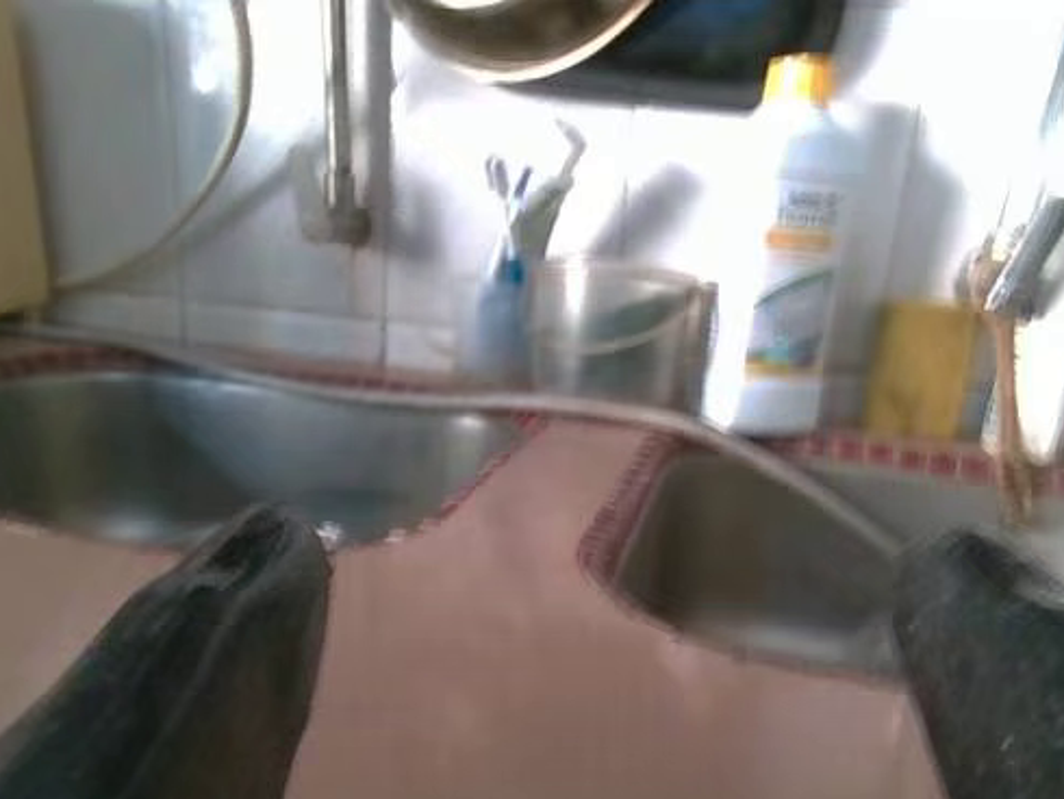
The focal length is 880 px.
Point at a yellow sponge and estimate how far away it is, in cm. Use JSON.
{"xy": [926, 370], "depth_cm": 59.2}
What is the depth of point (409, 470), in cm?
65.1
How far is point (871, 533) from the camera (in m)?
0.565
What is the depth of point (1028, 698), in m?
0.075
